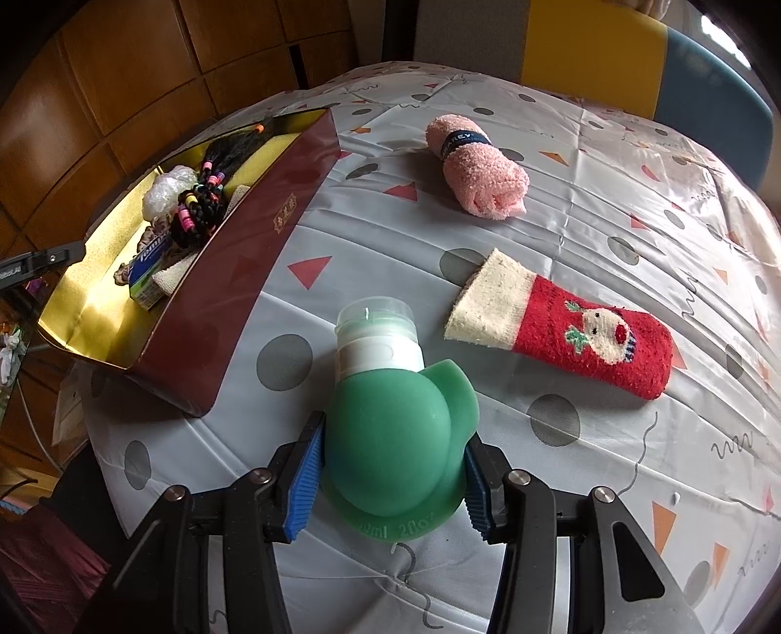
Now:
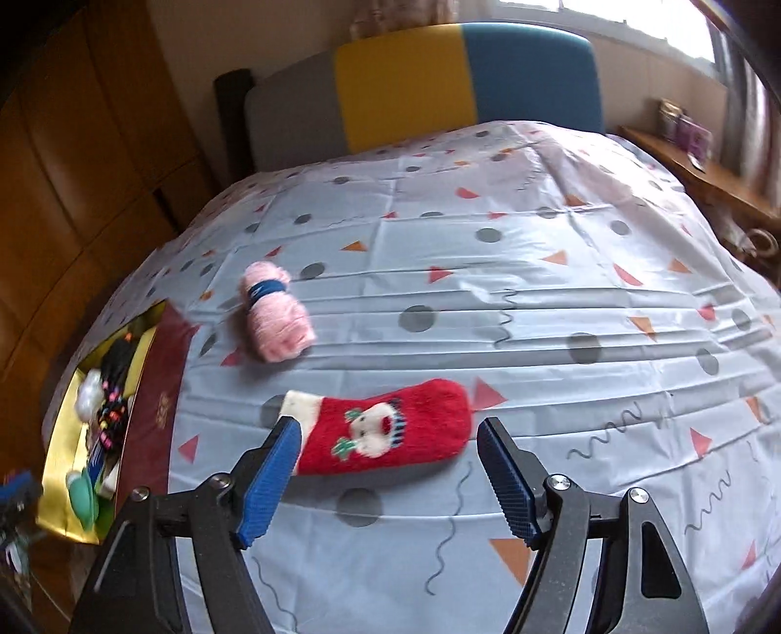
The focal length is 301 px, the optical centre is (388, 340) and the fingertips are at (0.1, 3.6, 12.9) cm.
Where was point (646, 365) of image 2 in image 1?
[760, 406]
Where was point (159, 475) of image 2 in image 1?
[244, 294]
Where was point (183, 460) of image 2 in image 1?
[292, 282]
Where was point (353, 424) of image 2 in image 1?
[586, 316]
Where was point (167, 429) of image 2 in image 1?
[280, 239]
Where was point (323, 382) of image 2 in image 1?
[530, 259]
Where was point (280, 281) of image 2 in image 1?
[488, 140]
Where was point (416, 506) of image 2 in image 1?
[609, 440]
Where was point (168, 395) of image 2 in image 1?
[296, 200]
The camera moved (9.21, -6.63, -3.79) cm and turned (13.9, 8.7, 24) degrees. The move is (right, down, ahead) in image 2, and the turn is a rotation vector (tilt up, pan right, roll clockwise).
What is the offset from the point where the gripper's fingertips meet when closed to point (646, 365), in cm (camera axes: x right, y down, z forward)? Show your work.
Match in image 1: (760, 406)
Lens distortion: too large to triangulate
Depth ≈ 17.0 cm
Right of the camera ≈ 20.2 cm
Down from the camera ≈ 1.9 cm
Offset = (right, down, depth) - fingertips = (20.2, 1.9, 17.0) - (0.1, 3.6, 12.9) = (20.1, -1.7, 4.1) cm
Between the fingers? no
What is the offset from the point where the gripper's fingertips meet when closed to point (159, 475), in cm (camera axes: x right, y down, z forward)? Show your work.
Match in image 1: (244, 294)
Lens distortion: too large to triangulate
Depth ≈ 17.8 cm
Right of the camera ≈ -19.1 cm
Down from the camera ≈ 11.3 cm
Offset = (right, down, depth) - fingertips = (-19.1, 11.3, 17.8) - (0.1, 3.6, 12.9) = (-19.2, 7.7, 4.9) cm
Between the fingers? no
